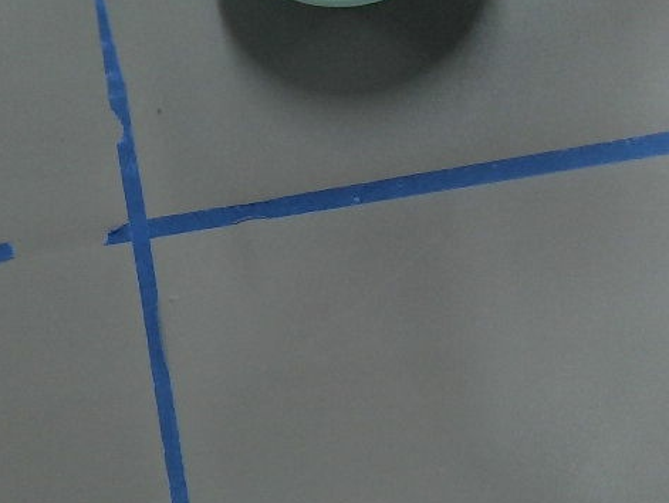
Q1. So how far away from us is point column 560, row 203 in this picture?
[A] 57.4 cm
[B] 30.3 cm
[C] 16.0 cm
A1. [B]

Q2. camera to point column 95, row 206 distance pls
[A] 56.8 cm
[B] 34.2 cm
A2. [B]

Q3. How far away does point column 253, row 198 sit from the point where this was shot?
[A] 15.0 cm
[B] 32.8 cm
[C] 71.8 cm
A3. [B]

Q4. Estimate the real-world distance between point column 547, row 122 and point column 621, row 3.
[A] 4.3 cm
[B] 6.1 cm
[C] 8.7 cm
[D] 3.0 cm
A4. [B]

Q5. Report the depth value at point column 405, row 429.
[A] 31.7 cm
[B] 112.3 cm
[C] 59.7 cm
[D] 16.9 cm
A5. [A]

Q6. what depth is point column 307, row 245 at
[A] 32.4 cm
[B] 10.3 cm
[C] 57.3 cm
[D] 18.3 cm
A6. [A]

